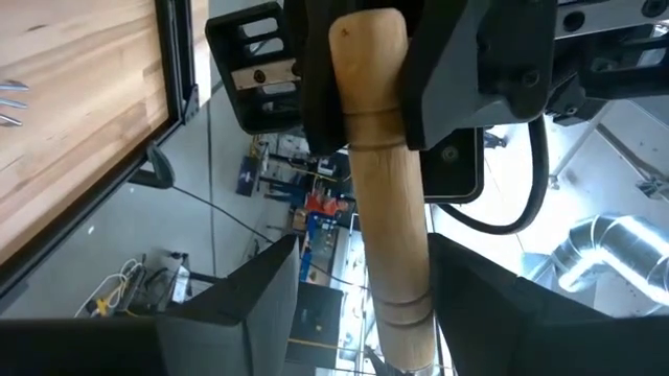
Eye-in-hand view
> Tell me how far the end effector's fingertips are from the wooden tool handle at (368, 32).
About 2.6 inches.
